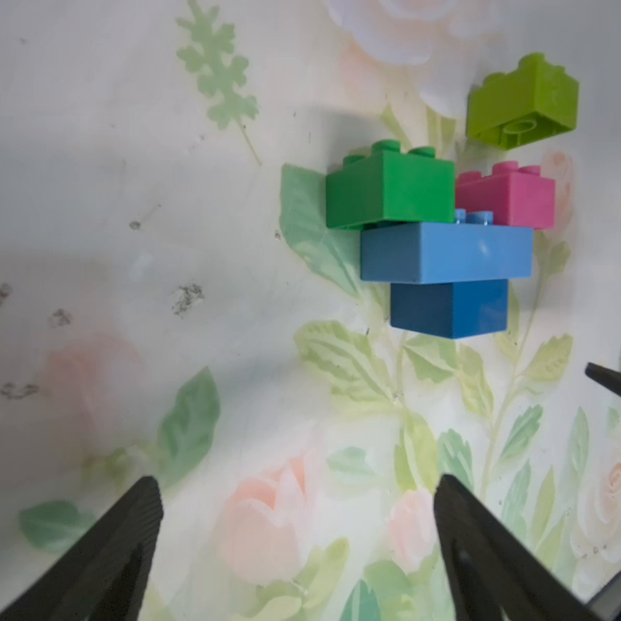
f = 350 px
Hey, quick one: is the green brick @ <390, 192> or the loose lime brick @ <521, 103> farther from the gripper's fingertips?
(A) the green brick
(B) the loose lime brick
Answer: B
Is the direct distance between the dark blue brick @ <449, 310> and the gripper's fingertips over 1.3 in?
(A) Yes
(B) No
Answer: A
